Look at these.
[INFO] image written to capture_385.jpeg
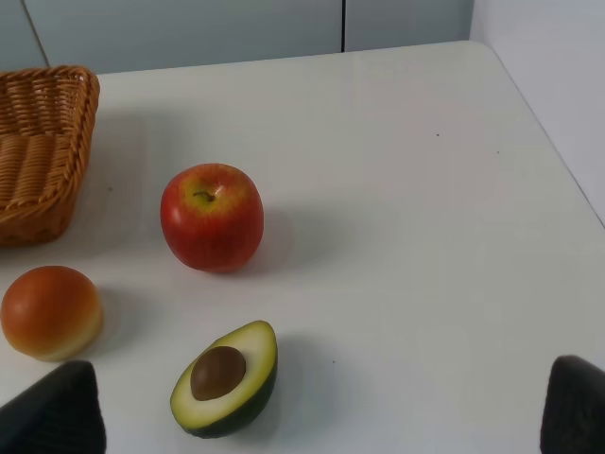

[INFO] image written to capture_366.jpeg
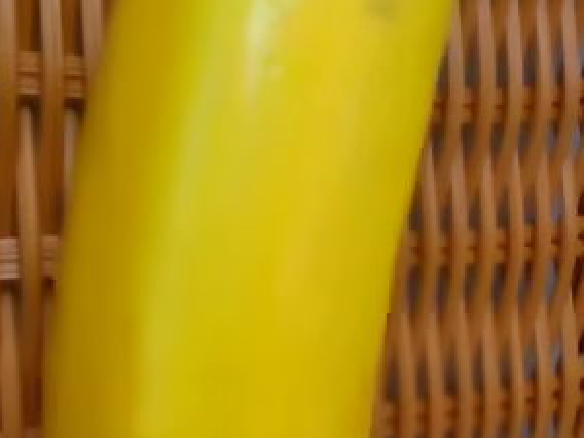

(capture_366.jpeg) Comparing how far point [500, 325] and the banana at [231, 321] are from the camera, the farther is point [500, 325].
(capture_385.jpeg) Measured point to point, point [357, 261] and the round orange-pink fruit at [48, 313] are 23.3 centimetres apart.
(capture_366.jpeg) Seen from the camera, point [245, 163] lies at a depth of 13.0 centimetres.
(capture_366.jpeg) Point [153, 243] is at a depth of 13.1 centimetres.
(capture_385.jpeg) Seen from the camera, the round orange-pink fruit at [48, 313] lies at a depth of 38.7 centimetres.
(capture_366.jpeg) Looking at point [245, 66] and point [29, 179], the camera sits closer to point [245, 66].
